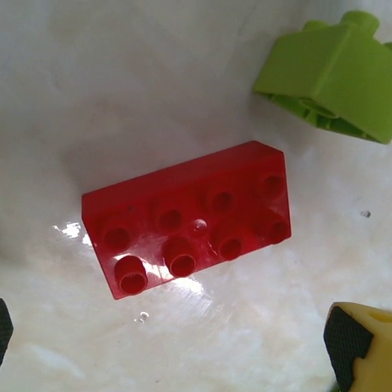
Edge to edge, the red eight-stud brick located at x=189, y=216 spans 3.5 centimeters.
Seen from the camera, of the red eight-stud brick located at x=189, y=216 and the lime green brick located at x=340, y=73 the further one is the red eight-stud brick.
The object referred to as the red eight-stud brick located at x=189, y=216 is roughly 6.2 centimeters long.
